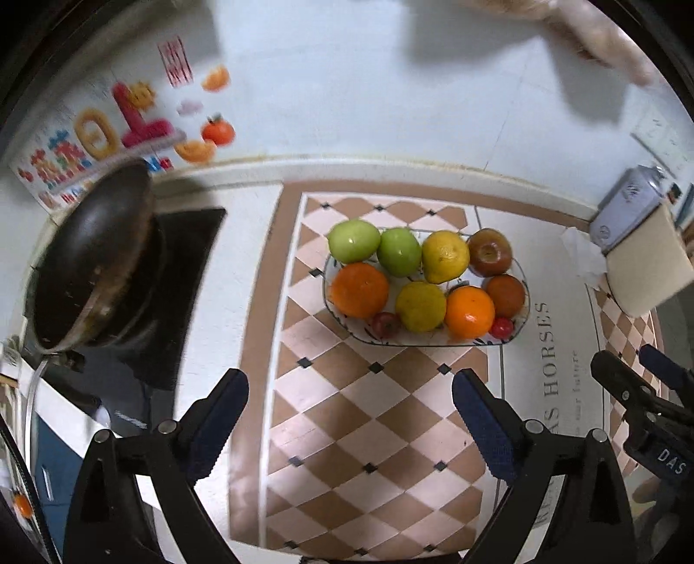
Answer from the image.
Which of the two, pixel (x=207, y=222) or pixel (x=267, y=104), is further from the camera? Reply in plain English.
Pixel (x=207, y=222) is further away.
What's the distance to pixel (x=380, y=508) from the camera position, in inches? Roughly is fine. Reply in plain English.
It's 9 inches away.
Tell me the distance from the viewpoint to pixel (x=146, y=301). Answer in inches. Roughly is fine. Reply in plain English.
It's about 11 inches away.
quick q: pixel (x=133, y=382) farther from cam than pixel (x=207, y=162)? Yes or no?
no
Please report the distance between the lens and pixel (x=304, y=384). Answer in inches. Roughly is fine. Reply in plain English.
Depth: 12 inches.
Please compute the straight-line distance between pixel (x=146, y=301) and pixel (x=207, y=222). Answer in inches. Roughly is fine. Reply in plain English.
Close to 7 inches.
